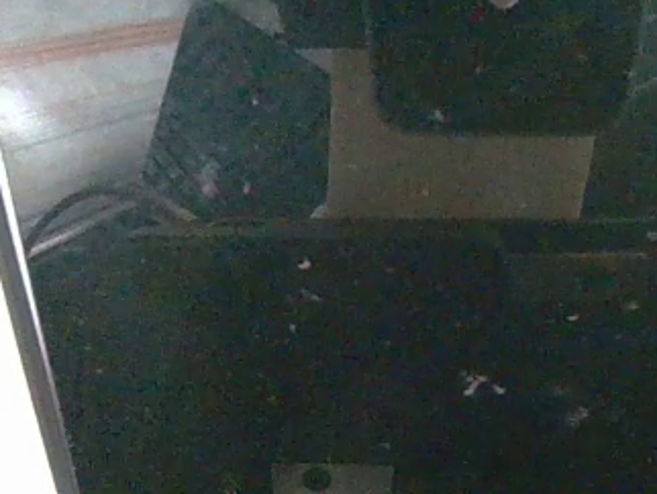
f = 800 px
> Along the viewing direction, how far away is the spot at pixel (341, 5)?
7.5 cm.
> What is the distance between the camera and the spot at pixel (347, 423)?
8.4 cm.
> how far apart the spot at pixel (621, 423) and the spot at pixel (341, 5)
5.0 cm.
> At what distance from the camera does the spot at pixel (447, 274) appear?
7.9 cm.
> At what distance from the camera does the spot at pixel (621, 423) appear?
8.0 cm.
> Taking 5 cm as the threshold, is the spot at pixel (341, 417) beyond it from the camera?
Yes.
